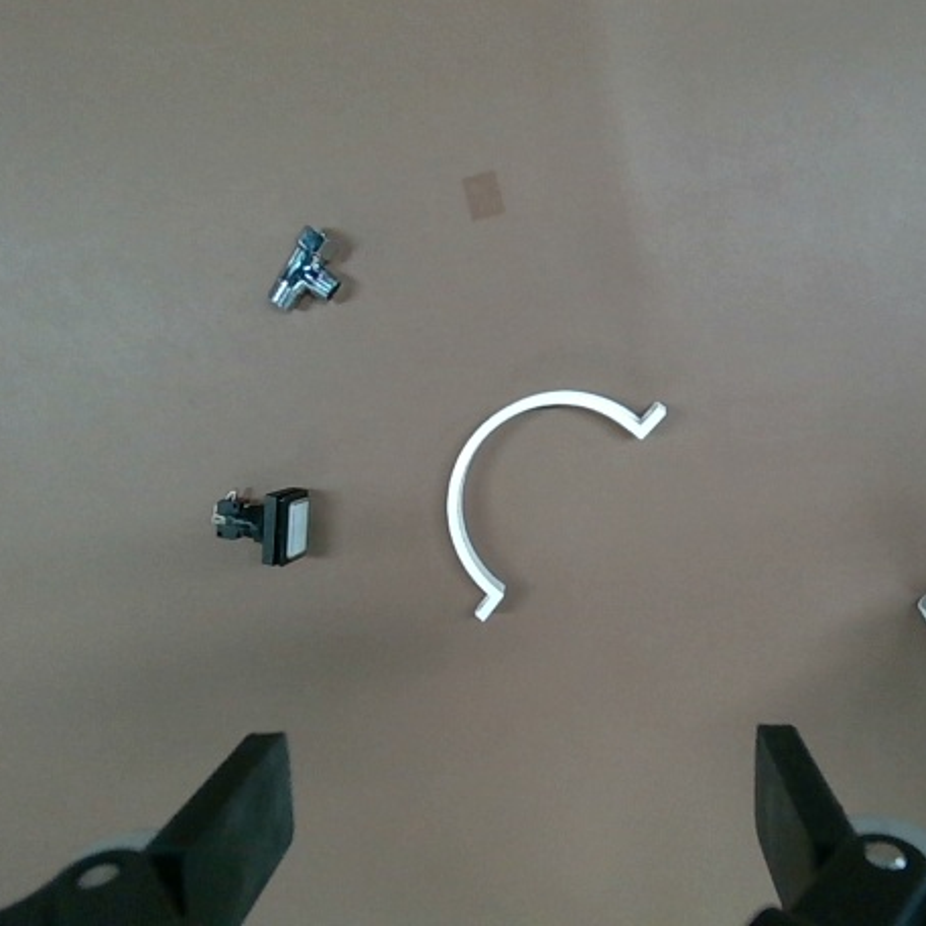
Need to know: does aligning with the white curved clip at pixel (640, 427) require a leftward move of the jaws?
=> no
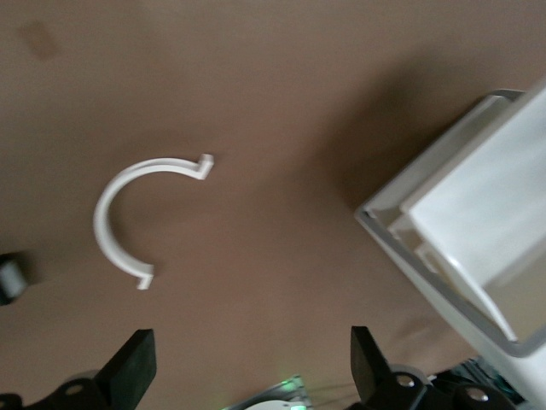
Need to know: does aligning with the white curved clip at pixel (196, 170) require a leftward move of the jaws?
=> yes
